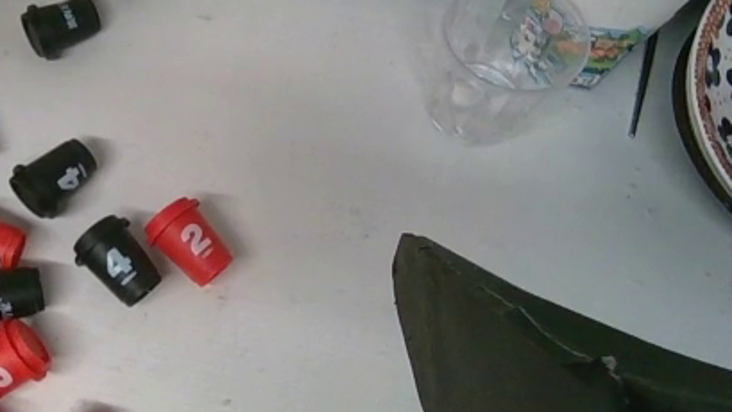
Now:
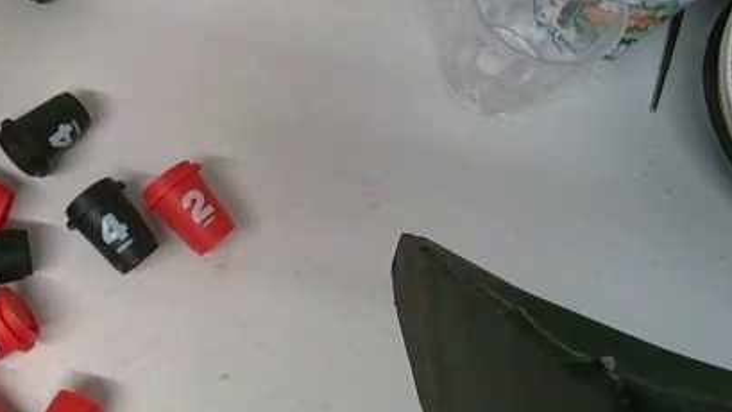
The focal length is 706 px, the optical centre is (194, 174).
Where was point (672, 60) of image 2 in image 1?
[647, 87]
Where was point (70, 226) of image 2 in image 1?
[78, 262]
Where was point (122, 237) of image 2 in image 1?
[126, 270]
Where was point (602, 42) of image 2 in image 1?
[570, 71]
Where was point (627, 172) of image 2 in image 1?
[610, 195]
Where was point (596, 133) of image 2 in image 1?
[578, 159]
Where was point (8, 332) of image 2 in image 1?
[20, 362]
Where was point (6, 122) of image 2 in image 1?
[18, 168]
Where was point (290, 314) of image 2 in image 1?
[289, 340]
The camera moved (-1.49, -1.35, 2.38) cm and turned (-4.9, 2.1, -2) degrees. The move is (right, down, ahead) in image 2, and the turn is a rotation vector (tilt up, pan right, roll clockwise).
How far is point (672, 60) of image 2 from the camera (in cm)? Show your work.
Same point in image 1: (647, 87)
Lens distortion: small
With the camera's turn undone = (647, 87) rotated by (4.9, -2.1, 2) degrees = (621, 43)
Shift in x = 621 − 672 = -51 px
Pixels from centre = 621 − 194 = 427 px
Depth = (focal length × move right − pixels from centre × move ahead) / shift = (706 × (-1.49) − 427 × 2.38) / (-51) = (-1051.94 − 1016.26) / (-51) = -2068.2 / (-51) = 40.6 cm
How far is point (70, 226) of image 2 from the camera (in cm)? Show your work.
Same point in image 1: (78, 262)
Lens distortion: small
With the camera's turn undone = (78, 262) rotated by (4.9, -2.1, 2) degrees = (50, 197)
Shift in y = 197 − 226 = -29 px
Pixels from centre = 197 − 174 = 23 px
Depth = (focal length × move down − pixels from centre × move ahead) / shift = (706 × (-1.35) − 23 × 2.38) / (-29) = (-953.1 − 54.74) / (-29) = -1007.84 / (-29) = 34.8 cm
